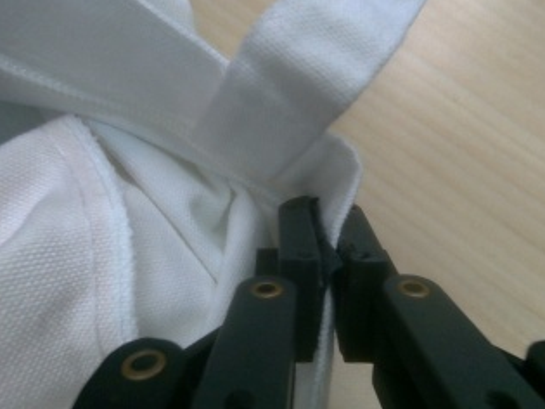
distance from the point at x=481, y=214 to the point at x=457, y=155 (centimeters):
3
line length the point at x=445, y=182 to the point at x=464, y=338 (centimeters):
10
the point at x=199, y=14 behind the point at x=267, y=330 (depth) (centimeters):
12
